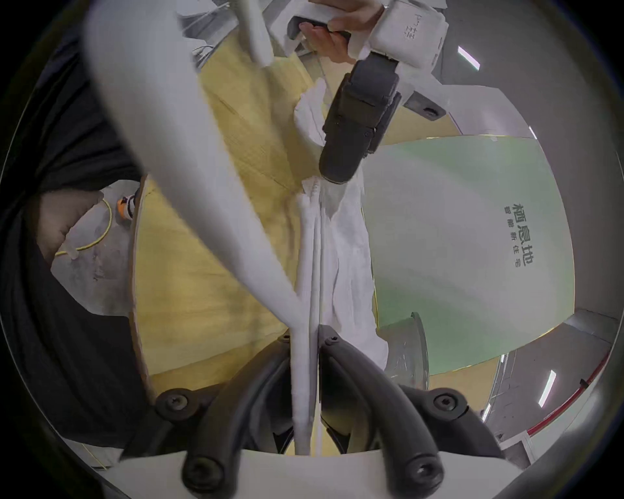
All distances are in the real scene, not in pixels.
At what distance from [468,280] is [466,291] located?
4.9cm

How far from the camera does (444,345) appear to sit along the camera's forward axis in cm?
58.8

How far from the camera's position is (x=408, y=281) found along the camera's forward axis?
71.1 cm

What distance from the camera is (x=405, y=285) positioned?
71.2 centimetres

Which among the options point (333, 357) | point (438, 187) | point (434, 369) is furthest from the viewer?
point (438, 187)

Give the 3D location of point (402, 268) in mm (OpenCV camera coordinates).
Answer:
(391, 78, 731)

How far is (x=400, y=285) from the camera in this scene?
2.360 ft

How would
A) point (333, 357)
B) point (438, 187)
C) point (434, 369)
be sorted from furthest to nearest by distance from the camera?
1. point (438, 187)
2. point (434, 369)
3. point (333, 357)

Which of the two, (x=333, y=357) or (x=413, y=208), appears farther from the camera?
(x=413, y=208)

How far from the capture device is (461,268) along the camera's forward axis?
2.081 feet

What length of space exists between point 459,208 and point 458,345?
628 mm

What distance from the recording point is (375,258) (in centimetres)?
78.1

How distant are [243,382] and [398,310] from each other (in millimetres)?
781

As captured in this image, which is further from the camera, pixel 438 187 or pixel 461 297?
pixel 438 187

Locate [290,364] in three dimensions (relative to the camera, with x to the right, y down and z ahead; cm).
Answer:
(-1.0, 5.3, 7.5)

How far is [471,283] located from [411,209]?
0.441 meters

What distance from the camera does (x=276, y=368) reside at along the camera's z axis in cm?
6.8

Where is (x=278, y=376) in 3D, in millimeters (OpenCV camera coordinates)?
(-14, 54, 66)

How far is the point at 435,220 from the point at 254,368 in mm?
898

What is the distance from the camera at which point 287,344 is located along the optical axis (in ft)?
0.283

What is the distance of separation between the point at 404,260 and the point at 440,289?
208 mm

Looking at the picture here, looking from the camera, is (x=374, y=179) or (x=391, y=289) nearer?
(x=391, y=289)

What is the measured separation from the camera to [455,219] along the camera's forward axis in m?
0.683
